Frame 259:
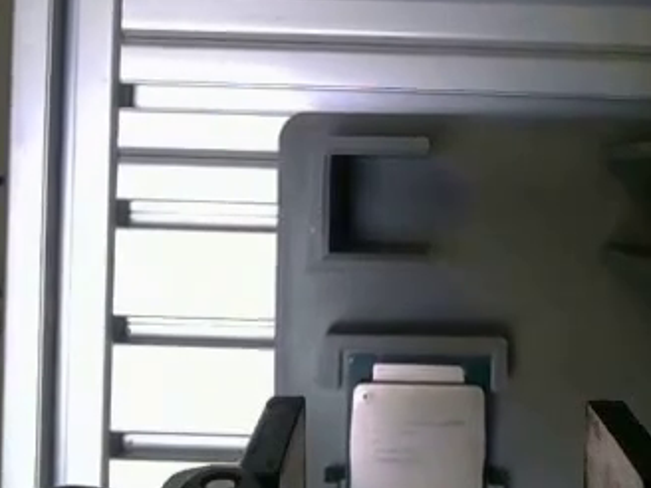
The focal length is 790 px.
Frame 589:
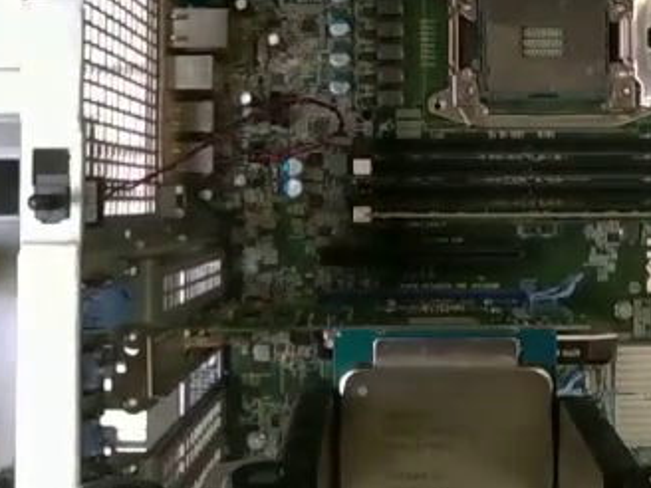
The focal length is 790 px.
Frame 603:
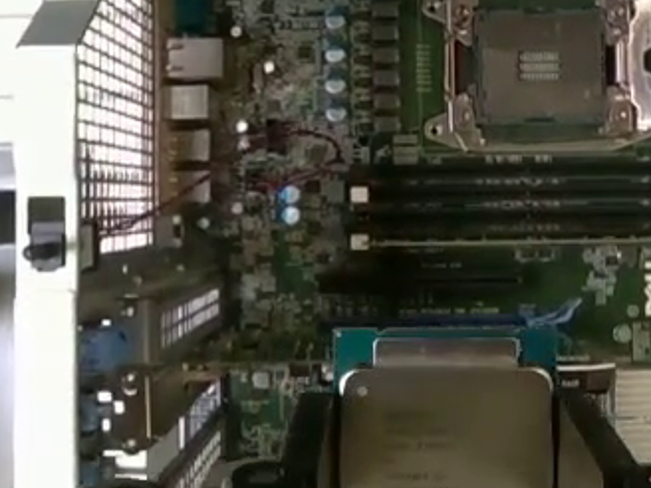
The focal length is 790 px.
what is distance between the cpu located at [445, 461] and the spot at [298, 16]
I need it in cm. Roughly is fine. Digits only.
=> 24
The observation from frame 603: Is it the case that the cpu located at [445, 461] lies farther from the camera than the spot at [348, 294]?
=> no
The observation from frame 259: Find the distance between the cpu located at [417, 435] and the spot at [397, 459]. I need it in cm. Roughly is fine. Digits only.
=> 1
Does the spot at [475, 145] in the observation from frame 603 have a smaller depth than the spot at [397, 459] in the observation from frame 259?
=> no
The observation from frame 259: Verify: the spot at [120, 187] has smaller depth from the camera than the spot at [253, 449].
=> no
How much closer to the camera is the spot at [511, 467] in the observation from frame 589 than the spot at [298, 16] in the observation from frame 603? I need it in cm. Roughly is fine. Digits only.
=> 19
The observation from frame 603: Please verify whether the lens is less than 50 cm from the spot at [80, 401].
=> yes
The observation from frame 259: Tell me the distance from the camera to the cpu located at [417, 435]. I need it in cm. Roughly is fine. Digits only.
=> 25
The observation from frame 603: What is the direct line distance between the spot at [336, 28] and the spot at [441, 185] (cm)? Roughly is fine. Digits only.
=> 8
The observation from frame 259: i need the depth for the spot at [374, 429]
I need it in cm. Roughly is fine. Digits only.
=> 25
